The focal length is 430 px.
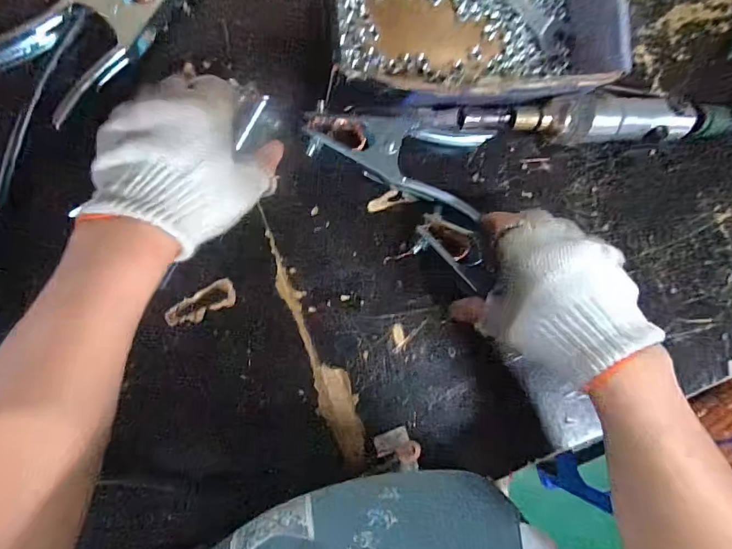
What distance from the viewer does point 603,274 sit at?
1.031ft

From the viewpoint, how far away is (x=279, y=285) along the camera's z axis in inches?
14.22

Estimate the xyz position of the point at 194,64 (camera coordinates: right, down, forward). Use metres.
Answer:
(-0.143, -0.174, 0.351)

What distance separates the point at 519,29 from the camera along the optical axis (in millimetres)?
413

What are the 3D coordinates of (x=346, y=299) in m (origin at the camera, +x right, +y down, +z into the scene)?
(-0.018, 0.022, 0.375)

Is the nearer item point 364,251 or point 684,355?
point 364,251

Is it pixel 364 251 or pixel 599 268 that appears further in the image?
pixel 364 251

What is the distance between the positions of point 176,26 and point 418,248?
0.270 m

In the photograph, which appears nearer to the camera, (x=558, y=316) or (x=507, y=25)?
(x=558, y=316)

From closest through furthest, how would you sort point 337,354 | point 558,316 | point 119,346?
point 119,346 → point 558,316 → point 337,354

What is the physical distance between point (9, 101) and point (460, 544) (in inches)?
17.31

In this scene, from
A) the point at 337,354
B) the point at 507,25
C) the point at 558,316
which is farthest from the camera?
the point at 507,25

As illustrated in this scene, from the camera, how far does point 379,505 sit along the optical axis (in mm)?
298

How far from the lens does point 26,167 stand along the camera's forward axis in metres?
0.313

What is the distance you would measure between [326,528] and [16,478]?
174 mm

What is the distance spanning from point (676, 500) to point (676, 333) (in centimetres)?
20.3

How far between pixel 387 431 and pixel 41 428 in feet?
0.831

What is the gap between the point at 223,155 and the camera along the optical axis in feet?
0.904

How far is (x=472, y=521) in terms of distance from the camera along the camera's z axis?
281 millimetres

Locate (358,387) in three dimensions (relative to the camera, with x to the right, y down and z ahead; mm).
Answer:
(-8, 97, 374)

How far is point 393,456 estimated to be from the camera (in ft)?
1.192

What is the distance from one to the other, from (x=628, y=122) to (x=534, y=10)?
0.136 m

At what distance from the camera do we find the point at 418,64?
0.390 metres
